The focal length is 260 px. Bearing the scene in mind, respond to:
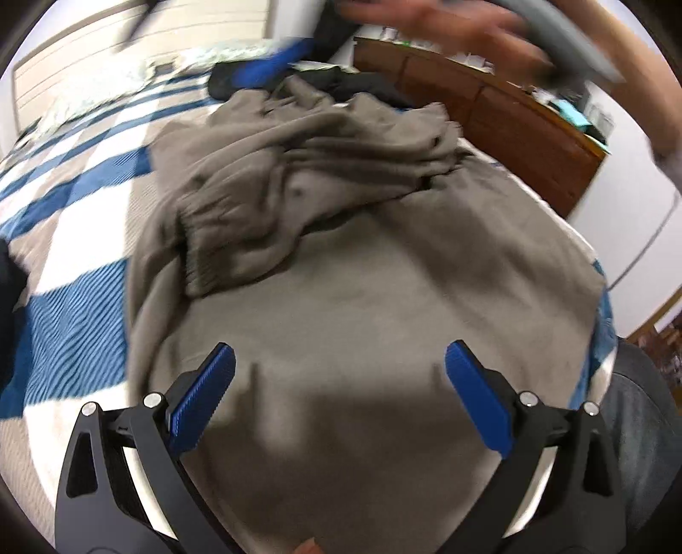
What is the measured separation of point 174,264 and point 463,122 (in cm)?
111.2

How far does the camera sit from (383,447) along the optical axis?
5.08 inches

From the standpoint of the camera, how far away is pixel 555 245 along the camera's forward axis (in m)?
0.289

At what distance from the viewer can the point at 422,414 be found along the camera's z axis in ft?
0.473

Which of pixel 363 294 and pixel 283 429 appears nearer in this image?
pixel 283 429

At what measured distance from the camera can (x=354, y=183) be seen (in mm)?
256

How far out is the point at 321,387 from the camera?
0.466 feet

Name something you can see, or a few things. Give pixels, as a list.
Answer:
- bed [76,298]

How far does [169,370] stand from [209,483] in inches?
2.84

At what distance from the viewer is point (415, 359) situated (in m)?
0.166

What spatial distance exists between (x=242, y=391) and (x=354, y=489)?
0.086 m

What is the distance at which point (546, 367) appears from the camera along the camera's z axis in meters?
0.173

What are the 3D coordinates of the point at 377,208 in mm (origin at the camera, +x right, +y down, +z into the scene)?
(42, -74, 271)

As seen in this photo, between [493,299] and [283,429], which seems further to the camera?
[493,299]

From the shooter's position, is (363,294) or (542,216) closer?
(363,294)

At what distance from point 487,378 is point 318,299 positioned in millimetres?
128

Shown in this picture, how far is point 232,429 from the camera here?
0.119 meters

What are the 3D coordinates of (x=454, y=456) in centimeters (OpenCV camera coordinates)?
(7.4, 11.4, 12.7)
